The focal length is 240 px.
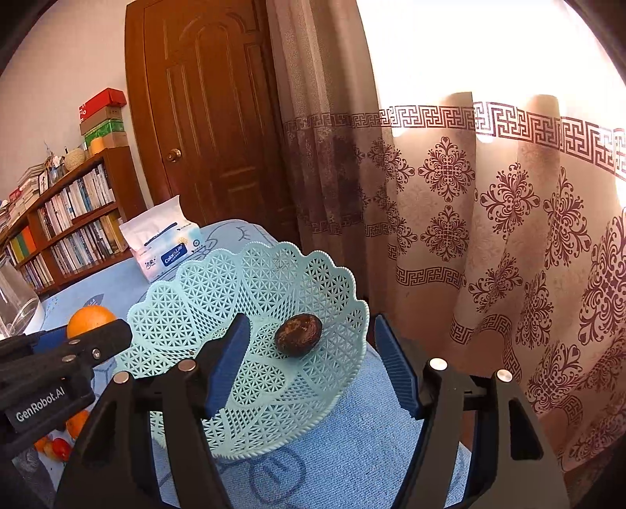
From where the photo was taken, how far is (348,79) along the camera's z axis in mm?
607

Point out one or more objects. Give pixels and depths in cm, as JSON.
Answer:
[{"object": "basket", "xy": [219, 290], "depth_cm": 25.2}, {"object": "dark brown round fruit", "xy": [298, 334], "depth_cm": 18.4}, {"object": "patterned curtain", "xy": [489, 235], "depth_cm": 29.2}]

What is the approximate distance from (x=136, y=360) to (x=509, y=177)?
0.48 meters

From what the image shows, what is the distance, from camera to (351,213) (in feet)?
2.86

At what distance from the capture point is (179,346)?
0.20 metres

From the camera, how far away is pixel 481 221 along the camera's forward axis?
297mm

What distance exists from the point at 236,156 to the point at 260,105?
294mm

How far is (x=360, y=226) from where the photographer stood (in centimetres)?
90.0

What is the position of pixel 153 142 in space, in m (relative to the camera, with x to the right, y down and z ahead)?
(-0.811, -0.590, 0.946)

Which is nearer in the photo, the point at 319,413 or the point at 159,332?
the point at 319,413

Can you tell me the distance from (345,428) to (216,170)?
1233 millimetres

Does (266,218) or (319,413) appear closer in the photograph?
(319,413)

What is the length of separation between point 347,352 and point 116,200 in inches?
46.76

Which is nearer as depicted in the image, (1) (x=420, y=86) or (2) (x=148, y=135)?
(1) (x=420, y=86)

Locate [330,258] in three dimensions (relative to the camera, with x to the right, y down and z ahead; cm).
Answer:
(1.7, 0.2, 21.6)

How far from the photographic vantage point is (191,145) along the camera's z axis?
3.333 feet

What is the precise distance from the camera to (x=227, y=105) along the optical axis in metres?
0.97

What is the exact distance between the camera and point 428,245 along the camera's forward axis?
0.54 m
